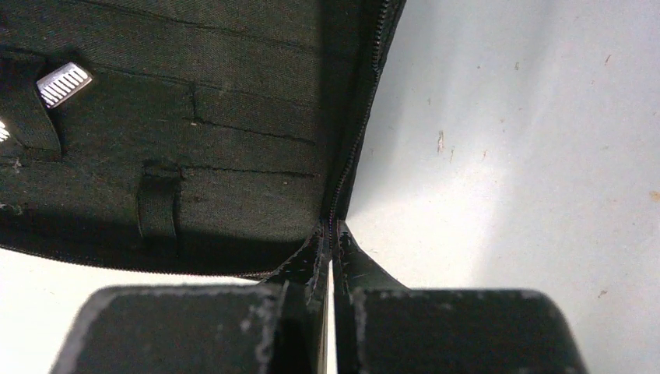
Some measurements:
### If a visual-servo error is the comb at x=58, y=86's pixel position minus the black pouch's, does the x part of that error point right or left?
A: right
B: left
B: left

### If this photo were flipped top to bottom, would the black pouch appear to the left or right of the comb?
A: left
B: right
B: right

